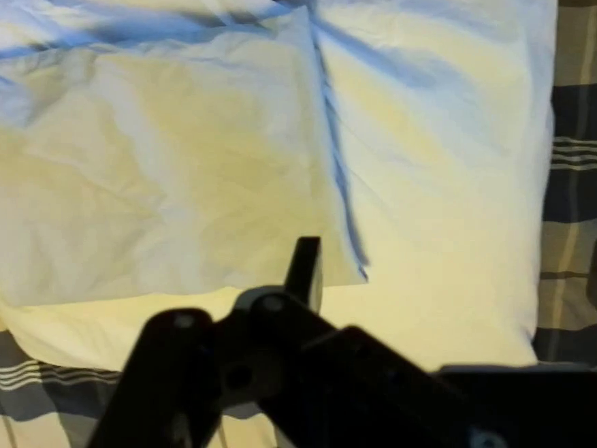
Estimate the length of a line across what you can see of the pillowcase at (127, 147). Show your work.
True span ≈ 23.2 cm
Opposite edges: (111, 44), (150, 292)
Span in pixels = √((150 - 111)² + (292 - 44)²) = 251 px
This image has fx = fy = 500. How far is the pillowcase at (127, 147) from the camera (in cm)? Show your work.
Distance from the camera = focal length × true span / span in pixels = 500 × 23.2 / 251 = 46.2 cm
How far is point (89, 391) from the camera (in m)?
0.671
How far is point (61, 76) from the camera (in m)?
0.414
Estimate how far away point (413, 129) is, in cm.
44.1
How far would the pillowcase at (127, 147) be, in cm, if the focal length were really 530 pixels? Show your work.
Distance from the camera = focal length × true span / span in pixels = 530 × 23.2 / 251 = 49.0 cm
